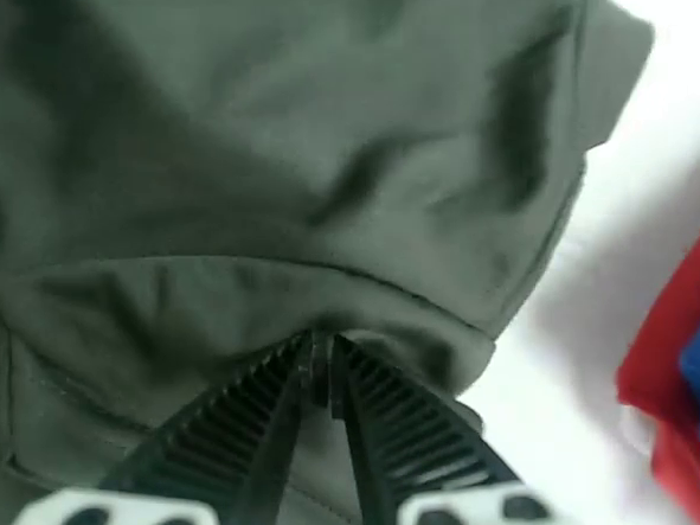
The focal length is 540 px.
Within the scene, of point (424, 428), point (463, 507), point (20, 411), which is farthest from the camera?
point (20, 411)

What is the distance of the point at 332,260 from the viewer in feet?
0.458

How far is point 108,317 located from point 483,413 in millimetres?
110

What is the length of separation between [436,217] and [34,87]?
107 mm

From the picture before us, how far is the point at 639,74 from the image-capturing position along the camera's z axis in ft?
0.540

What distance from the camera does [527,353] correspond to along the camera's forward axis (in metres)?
0.164

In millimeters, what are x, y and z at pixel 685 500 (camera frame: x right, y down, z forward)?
(96, 68, 154)

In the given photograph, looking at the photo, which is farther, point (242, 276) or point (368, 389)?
point (242, 276)

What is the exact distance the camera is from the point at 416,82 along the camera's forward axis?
149 mm

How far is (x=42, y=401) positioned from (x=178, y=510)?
0.260 feet

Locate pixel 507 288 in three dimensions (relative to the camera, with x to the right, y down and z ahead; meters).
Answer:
(0.043, 0.007, 0.149)

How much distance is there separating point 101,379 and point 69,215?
42mm

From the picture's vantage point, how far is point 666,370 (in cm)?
14.3

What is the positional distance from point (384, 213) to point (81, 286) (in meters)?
0.079

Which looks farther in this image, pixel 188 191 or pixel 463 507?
pixel 188 191

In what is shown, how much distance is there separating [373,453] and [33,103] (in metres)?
0.116

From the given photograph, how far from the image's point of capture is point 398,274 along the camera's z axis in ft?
0.465

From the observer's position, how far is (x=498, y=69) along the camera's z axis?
15.2 centimetres

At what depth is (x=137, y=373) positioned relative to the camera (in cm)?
13.7

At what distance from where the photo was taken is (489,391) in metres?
0.162

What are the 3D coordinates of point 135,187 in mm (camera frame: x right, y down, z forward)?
(-54, -19, 135)

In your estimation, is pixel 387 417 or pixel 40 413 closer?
pixel 387 417

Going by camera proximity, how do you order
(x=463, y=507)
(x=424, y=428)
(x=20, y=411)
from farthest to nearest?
(x=20, y=411) → (x=424, y=428) → (x=463, y=507)
